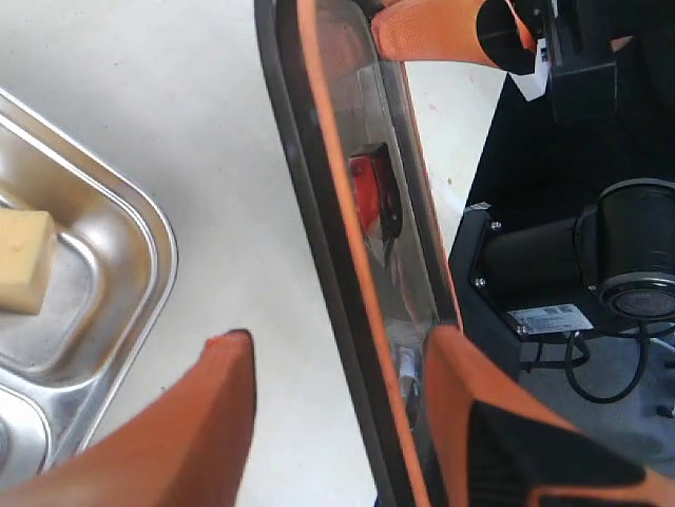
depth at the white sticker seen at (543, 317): 18.0 inches
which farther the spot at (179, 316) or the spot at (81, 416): The spot at (179, 316)
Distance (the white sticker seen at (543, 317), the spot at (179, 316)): 12.5 inches
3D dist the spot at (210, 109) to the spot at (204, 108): 0.2 inches
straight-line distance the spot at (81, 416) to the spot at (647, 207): 15.4 inches
